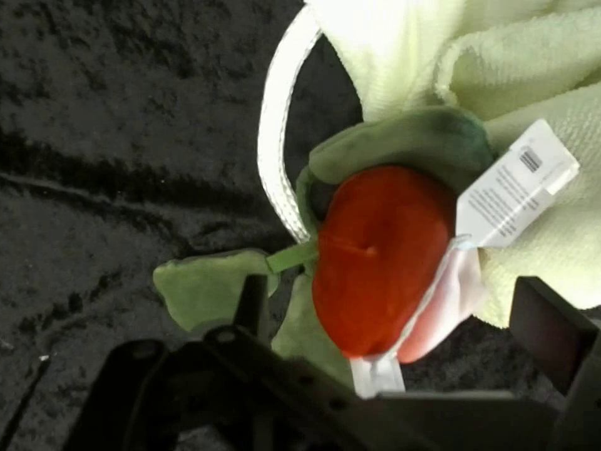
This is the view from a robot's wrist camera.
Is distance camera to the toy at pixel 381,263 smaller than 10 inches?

Yes.

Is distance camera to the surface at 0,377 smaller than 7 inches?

No.

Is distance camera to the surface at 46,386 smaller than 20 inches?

Yes.

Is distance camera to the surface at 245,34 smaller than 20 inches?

Yes.

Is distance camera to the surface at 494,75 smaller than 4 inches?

No.

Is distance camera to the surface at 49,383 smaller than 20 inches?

Yes.

